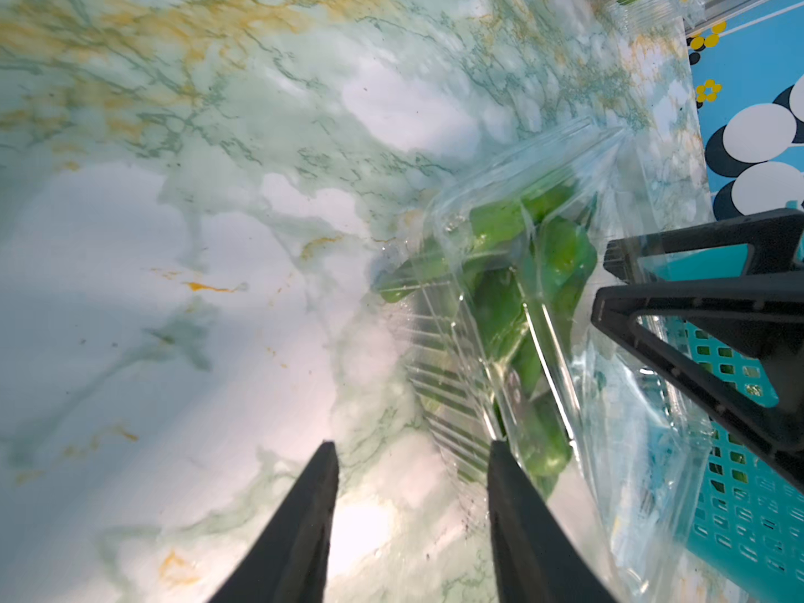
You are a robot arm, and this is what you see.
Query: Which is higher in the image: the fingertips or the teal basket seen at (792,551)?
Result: the fingertips
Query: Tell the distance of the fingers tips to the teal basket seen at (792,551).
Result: 28.7 cm
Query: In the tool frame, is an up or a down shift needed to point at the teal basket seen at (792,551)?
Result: down
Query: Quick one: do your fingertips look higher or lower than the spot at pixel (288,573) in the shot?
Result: higher
